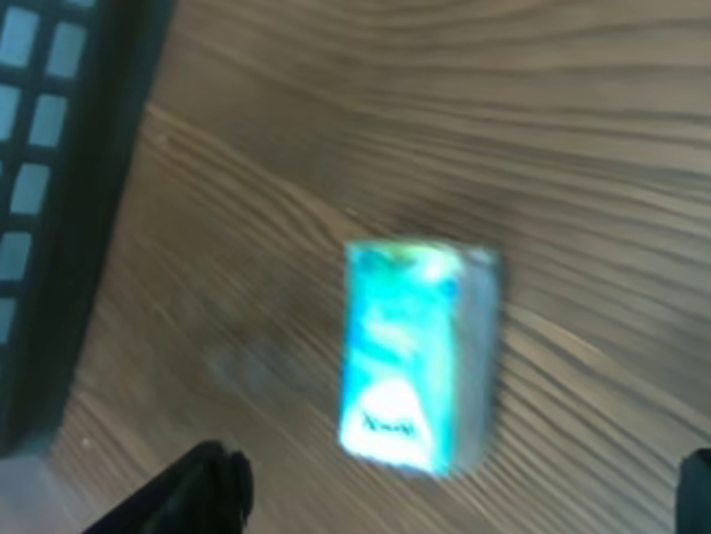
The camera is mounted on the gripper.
Operator: What's the camera's distance to the spot at (22, 489)? In millimeters, please. No need to be exact.
Robot: 495
Operator: Compare the depth of the spot at (445, 279) and the spot at (47, 66). Which is farther?
Robot: spot at (47, 66)
Operator: Quick one: depth of the spot at (53, 103)? In millimeters, please. No need to be exact.
Robot: 377
